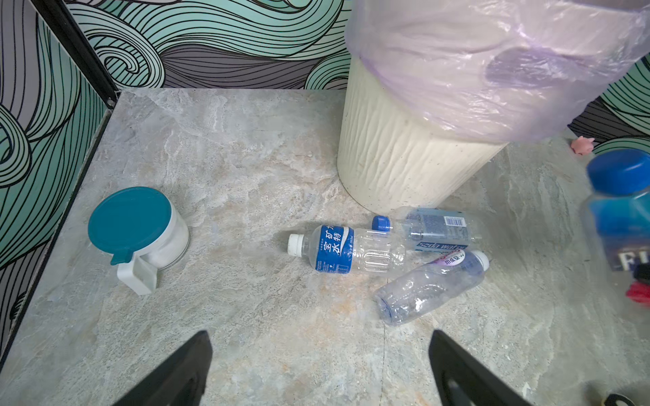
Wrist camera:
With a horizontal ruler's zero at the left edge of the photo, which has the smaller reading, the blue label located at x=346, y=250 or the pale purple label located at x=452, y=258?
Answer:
the blue label
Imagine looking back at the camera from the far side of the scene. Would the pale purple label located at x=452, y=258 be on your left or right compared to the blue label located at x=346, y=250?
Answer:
left
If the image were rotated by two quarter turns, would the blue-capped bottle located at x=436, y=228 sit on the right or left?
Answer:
left
